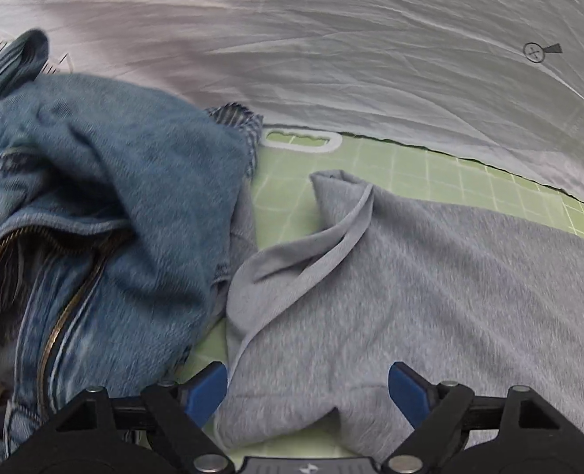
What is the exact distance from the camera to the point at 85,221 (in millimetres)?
120

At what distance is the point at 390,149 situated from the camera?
354 mm

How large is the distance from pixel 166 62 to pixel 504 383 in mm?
452

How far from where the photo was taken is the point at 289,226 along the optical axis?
0.867 ft

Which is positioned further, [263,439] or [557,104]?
[557,104]

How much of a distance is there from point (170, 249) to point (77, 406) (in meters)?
0.071

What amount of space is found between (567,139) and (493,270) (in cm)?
28.5

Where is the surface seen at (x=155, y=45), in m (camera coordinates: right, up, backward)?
(-0.162, 0.236, -0.321)

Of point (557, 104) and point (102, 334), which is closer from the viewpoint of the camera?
point (102, 334)

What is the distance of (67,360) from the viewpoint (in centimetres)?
9.7

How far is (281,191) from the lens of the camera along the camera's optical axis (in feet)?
0.974

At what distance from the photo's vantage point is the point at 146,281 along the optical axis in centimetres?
12.5

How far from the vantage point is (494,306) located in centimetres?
20.0

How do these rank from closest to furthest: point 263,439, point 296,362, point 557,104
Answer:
point 263,439 < point 296,362 < point 557,104

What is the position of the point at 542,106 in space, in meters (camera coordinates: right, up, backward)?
(0.306, 0.182, -0.302)

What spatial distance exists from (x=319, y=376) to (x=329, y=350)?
1.6 centimetres

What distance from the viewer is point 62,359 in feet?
0.316
